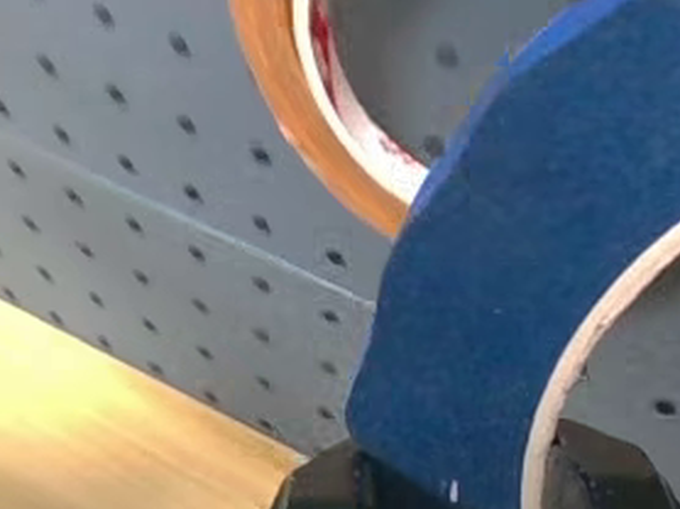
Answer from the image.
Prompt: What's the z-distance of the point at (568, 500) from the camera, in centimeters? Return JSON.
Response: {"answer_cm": 9.0}

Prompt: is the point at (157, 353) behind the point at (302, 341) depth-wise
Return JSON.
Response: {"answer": true}

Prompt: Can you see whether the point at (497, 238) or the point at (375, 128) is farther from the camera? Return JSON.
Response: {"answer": "point at (375, 128)"}

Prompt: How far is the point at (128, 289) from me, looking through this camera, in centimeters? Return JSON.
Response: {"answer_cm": 34.3}

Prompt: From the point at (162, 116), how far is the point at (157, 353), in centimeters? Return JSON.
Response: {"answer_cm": 11.0}

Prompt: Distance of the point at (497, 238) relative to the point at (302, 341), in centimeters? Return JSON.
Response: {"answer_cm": 22.3}

